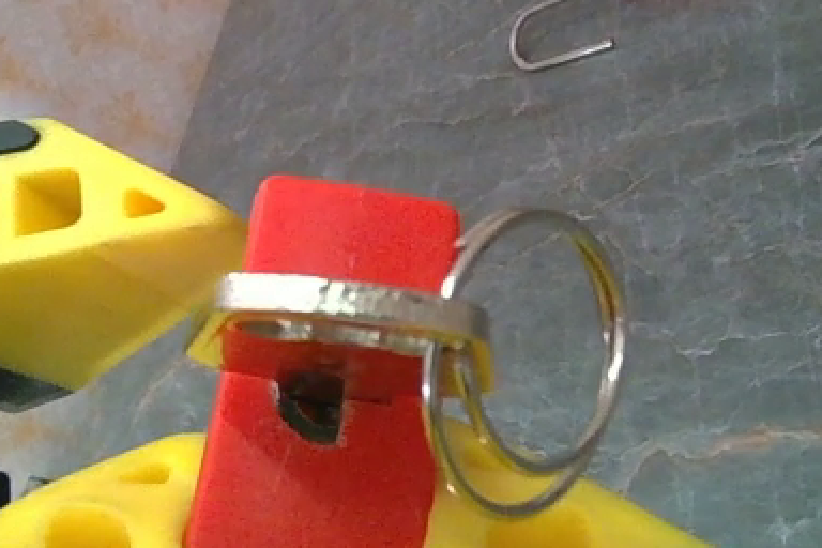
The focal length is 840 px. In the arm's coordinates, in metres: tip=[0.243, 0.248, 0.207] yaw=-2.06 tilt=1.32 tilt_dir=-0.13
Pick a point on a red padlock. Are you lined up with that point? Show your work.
Red padlock: at (343, 403)
Going straight down, the gripper lands: below the image
Error right in the image ≈ 0.020 m
Error up in the image ≈ -0.002 m
Image right, in the arm's axes = (cos(yaw), sin(yaw)) = (cos(-2.06), sin(-2.06)) = (-0.470, -0.883)
Image up, in the arm's axes = (-sin(yaw), cos(yaw)) = (0.883, -0.470)
Move = error right * image right + error up * image up = 0.020 * (-0.470, -0.883) + (-0.002) * (0.883, -0.470) = (-0.011, -0.017) m
Goal = tip + move = (0.243, 0.248) + (-0.011, -0.017) = (0.232, 0.231) m
Distance to move = sqrt((-0.011)^2 + (-0.017)^2) = 0.02025 m
Lined up (within 0.02 m)? 0.02025 >= 0.02, so no
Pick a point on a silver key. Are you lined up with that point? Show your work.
Silver key: at (354, 307)
Going straight down, the gripper lands: below the image
Error right in the image ≈ 0.034 m
Error up in the image ≈ -0.001 m
Image right, in the arm's axes = (cos(yaw), sin(yaw)) = (cos(-2.06), sin(-2.06)) = (-0.470, -0.883)
Image up, in the arm's axes = (-sin(yaw), cos(yaw)) = (0.883, -0.470)
Move = error right * image right + error up * image up = 0.034 * (-0.470, -0.883) + (-0.001) * (0.883, -0.470) = (-0.017, -0.030) m
Goal = tip + move = (0.243, 0.248) + (-0.017, -0.030) = (0.226, 0.218) m
Distance to move = sqrt((-0.017)^2 + (-0.030)^2) = 0.034 m
Lined up (within 0.02 m)? 0.034 >= 0.02, so no
